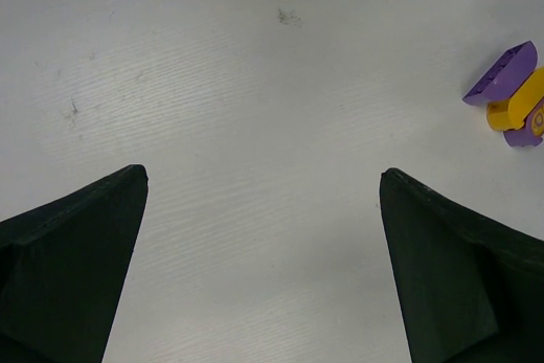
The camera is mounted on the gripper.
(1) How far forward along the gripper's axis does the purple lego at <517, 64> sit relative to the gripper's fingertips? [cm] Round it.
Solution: 18 centimeters.
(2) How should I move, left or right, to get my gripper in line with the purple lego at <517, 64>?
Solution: Right.
